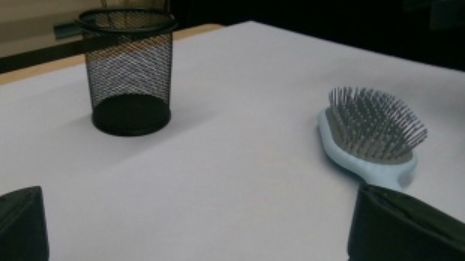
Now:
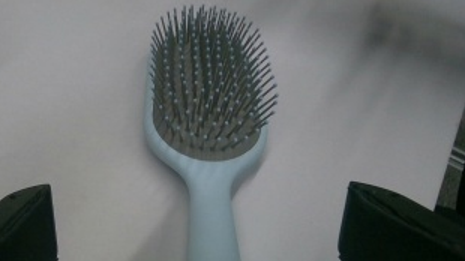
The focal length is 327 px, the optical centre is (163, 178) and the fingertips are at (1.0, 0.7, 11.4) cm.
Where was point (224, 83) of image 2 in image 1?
[383, 123]
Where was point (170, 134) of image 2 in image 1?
[349, 148]
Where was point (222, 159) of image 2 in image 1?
[389, 164]
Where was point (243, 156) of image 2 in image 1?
[403, 165]
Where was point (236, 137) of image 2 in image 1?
[396, 152]
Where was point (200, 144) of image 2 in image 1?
[372, 154]
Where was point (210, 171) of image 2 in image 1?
[382, 169]
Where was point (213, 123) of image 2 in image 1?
[379, 144]
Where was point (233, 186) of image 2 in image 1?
[399, 181]
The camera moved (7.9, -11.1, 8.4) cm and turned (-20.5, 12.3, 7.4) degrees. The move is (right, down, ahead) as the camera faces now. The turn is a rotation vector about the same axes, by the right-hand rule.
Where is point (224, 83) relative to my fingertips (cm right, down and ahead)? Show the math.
Same point in image 1: (383, 123)
Lens distortion: small
Without the rotation = (383, 123) rotated by (20.5, -12.3, -7.4) degrees = (299, -22)
Shift in y = -22 - 83 = -105 px
Pixels from centre = -22 - 178 = -200 px
Depth = (focal length · move down - pixels from centre · move ahead) / shift = (327 · (-11.1) - (-200) · 8.4) / (-105) = (-3629.7 - (-1680)) / (-105) = -1949.7 / (-105) = 18.6 cm
Right of the camera = (x - centre x) · depth / focal length = (224 - 163) · 18.6 / 327 = 3.5 cm
Down from the camera = (y - centre y) · depth / focal length = (83 - 178) · 18.6 / 327 = -5.4 cm
Offset = (right, down, depth) - fingertips = (3.5, -5.4, 18.6) - (1.0, 0.7, 11.4) = (2.5, -6.1, 7.2) cm
Between the fingers? no
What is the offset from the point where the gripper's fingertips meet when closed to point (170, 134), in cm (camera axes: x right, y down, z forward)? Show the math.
Same point in image 1: (349, 148)
Lens distortion: small
Without the rotation = (349, 148) rotated by (20.5, -12.3, -7.4) degrees = (267, 9)
Shift in y = 9 - 134 = -125 px
Pixels from centre = 9 - 178 = -169 px
Depth = (focal length · move down - pixels from centre · move ahead) / shift = (327 · (-11.1) - (-169) · 8.4) / (-125) = (-3629.7 - (-1419.6)) / (-125) = -2210.1 / (-125) = 17.7 cm
Right of the camera = (x - centre x) · depth / focal length = (170 - 163) · 17.7 / 327 = 0.4 cm
Down from the camera = (y - centre y) · depth / focal length = (134 - 178) · 17.7 / 327 = -2.4 cm
Offset = (right, down, depth) - fingertips = (0.4, -2.4, 17.7) - (1.0, 0.7, 11.4) = (-0.6, -3.1, 6.3) cm
Between the fingers? no
